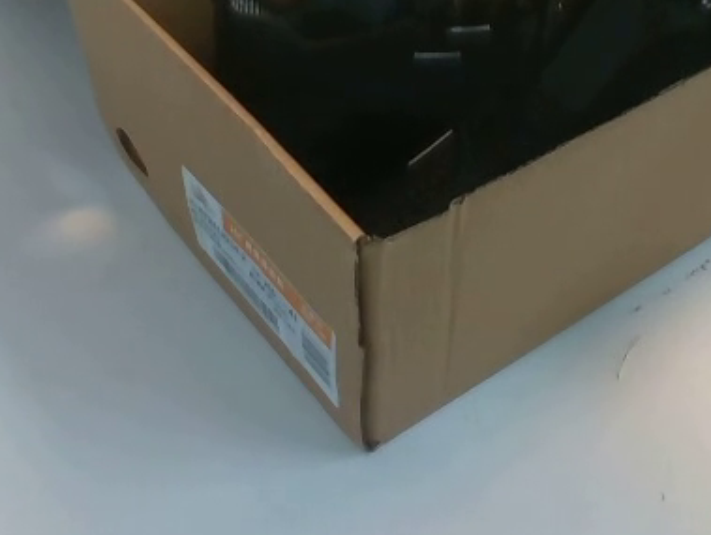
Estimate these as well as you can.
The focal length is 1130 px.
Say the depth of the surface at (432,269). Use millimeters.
380 mm
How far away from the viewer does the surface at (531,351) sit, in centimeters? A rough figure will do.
48 cm
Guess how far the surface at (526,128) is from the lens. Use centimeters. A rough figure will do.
48 cm
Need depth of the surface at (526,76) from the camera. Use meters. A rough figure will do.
0.51 m
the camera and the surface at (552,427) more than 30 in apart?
No
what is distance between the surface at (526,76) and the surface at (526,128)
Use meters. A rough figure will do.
0.04 m
